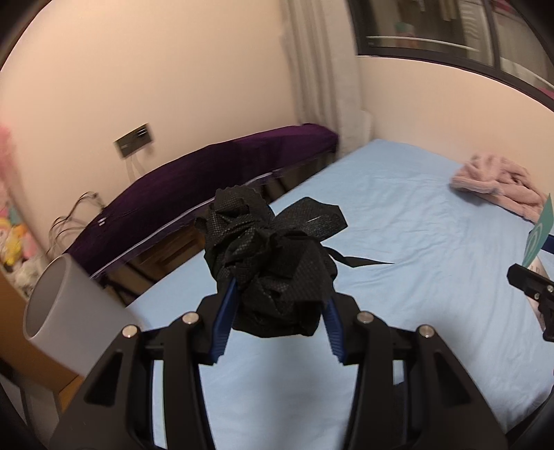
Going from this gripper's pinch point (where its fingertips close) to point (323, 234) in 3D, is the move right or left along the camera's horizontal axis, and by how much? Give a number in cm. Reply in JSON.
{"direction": "right", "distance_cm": 3.1}

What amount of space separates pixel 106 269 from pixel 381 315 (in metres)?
0.888

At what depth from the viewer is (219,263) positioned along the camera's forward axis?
125 mm

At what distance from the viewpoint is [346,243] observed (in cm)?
53.9

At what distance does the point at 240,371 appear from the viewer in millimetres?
340

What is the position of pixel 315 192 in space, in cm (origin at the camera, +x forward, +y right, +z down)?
(74.5, 13.0, -11.6)

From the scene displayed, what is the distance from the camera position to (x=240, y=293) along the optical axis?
4.40 inches

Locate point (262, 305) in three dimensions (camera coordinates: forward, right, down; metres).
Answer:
(0.105, -0.008, 0.042)

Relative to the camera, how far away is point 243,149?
0.823 meters

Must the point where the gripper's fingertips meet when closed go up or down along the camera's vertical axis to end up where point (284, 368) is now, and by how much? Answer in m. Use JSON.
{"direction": "down", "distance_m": 0.236}

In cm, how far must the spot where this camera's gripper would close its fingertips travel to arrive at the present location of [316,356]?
30.9

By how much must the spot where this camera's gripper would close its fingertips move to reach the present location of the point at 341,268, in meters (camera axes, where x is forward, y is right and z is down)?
(0.355, 0.150, 0.068)

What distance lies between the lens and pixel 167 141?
828 millimetres

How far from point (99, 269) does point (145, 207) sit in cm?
30.9

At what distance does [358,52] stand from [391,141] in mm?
578

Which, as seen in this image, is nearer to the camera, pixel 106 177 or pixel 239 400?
pixel 239 400

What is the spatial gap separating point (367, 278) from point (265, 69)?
3.832 feet

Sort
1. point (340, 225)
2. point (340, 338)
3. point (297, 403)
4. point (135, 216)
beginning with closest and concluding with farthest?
1. point (340, 338)
2. point (340, 225)
3. point (297, 403)
4. point (135, 216)

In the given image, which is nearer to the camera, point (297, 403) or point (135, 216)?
point (297, 403)

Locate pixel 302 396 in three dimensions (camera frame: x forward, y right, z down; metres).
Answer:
(0.285, 0.042, 0.305)

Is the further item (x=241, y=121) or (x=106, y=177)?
(x=241, y=121)

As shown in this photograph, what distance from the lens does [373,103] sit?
3.186 ft

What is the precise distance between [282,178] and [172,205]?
0.558 metres

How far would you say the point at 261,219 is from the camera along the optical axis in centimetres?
14.2

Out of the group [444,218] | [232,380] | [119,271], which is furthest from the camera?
[119,271]

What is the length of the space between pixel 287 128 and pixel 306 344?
1.026 metres

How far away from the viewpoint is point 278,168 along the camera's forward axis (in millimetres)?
917
